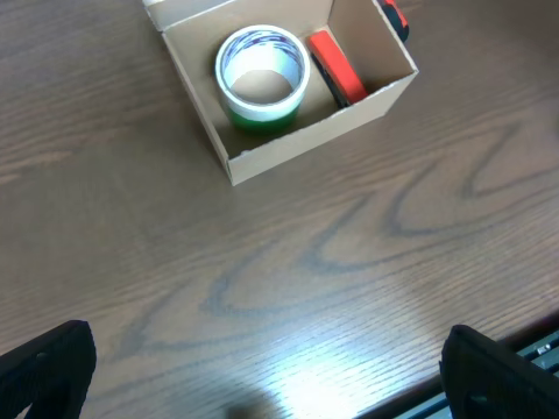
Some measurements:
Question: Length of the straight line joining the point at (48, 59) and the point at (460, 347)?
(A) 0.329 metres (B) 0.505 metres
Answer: B

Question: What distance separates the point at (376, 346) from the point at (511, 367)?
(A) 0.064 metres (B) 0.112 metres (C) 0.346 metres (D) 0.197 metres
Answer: C

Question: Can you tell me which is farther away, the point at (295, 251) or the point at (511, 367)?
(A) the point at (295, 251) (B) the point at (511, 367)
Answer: A

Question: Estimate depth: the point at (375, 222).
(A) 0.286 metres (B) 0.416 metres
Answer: B

